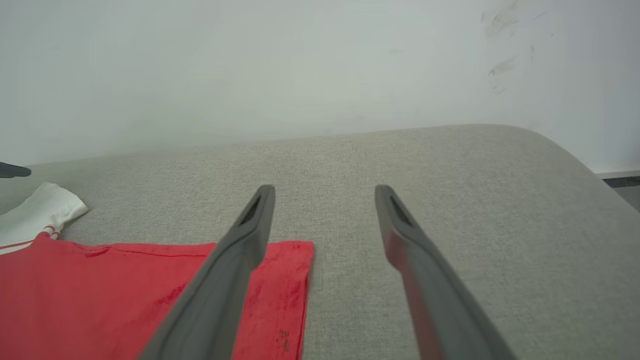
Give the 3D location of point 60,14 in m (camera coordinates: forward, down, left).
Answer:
(0.427, -0.305, 0.478)

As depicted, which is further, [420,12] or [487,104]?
[487,104]

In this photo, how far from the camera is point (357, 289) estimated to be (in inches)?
7.64

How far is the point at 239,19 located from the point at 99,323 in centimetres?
47.0

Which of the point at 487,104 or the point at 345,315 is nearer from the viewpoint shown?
the point at 345,315

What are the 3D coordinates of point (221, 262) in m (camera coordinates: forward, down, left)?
(0.070, 0.023, 0.028)

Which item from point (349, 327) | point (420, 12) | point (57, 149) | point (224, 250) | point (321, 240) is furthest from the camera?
point (57, 149)

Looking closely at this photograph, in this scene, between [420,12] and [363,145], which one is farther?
[420,12]

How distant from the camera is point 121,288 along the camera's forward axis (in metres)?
0.210

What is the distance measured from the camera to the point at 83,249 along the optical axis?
242 millimetres

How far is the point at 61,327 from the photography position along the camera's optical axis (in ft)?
0.619

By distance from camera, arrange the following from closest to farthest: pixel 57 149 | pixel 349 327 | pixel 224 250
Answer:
1. pixel 224 250
2. pixel 349 327
3. pixel 57 149

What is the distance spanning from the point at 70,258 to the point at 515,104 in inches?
30.18

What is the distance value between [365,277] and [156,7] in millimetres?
548

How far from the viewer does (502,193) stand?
260mm

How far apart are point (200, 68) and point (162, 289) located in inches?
17.22

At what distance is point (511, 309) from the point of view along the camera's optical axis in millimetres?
173

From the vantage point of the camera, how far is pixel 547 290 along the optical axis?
180 millimetres

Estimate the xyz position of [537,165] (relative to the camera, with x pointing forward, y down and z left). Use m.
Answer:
(0.296, -0.017, -0.265)

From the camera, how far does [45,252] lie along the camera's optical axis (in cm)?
24.4

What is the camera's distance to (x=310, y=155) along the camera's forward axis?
345 mm

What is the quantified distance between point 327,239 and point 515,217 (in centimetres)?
18.0

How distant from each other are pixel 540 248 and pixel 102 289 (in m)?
0.377
